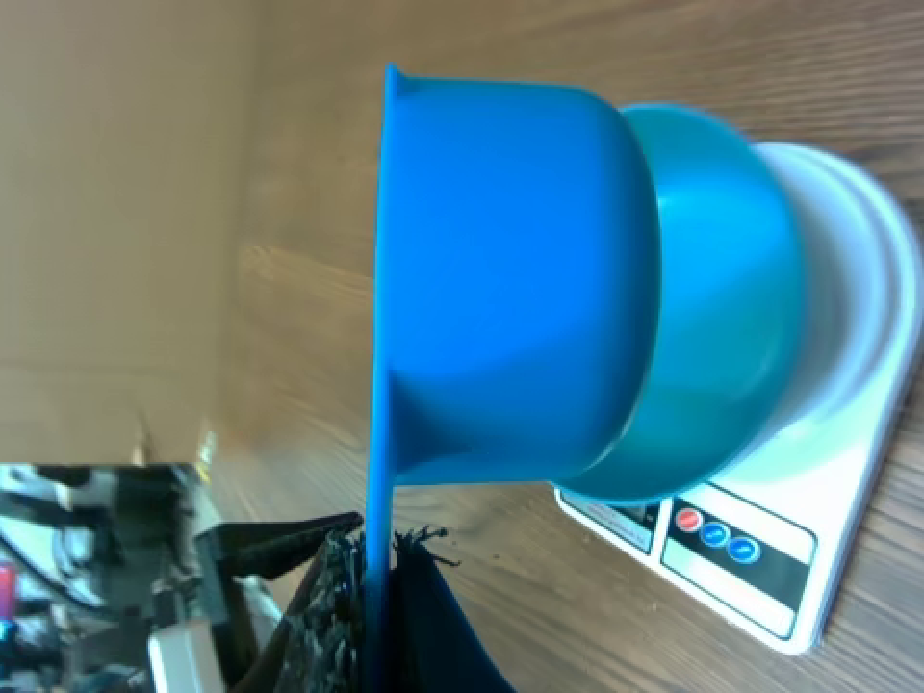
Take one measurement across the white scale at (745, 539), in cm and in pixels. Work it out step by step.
True size ~ 20.1 cm
Edges: (675, 584), (896, 205)
Apparent size = sqrt((896 - 675)**2 + (584 - 205)**2) = 439 px
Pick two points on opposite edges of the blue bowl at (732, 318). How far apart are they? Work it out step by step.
True size ~ 13.8 cm
Edges: (664, 495), (731, 127)
Apparent size = sqrt((731 - 664)**2 + (495 - 127)**2) = 374 px
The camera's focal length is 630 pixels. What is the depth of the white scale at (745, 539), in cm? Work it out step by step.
Distance from the camera = focal length * true size / apparent size = 630 * 20.1 / 439 = 28.8 cm
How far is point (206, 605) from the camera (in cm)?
31.3
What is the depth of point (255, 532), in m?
0.334
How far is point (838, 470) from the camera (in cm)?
25.5
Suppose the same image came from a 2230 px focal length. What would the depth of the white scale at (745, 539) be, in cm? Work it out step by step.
Distance from the camera = focal length * true size / apparent size = 2230 * 20.1 / 439 = 102.1 cm
